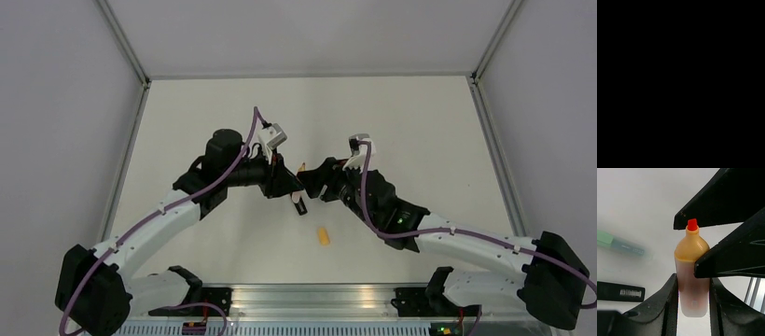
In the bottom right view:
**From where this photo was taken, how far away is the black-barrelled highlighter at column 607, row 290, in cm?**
29.4 cm

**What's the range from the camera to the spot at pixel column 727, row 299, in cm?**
9.6 cm

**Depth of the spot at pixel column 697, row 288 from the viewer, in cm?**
13.4 cm

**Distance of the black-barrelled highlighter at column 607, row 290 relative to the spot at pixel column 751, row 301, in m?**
0.280 m

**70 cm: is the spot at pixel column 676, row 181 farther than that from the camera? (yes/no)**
no

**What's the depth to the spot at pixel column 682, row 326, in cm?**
32.9 cm

